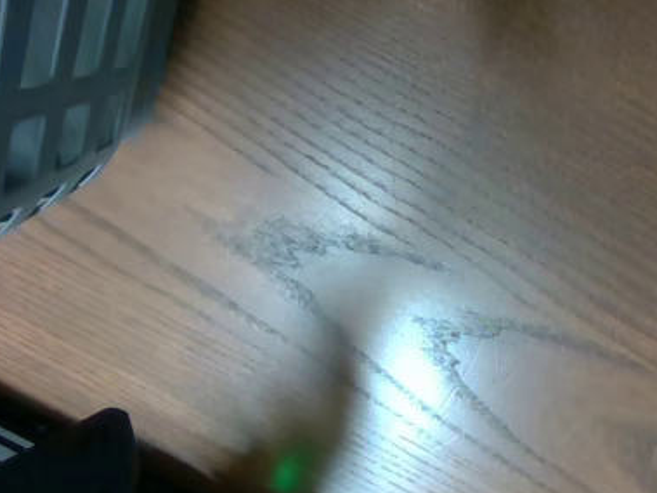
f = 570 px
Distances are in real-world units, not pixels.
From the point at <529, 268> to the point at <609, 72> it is 0.09 m.
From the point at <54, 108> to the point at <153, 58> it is 0.07 m.
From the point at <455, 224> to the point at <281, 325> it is 0.10 m.
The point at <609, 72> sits 0.21 m from the camera.
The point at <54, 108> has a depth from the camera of 0.18 m.
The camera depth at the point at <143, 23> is 0.21 m.
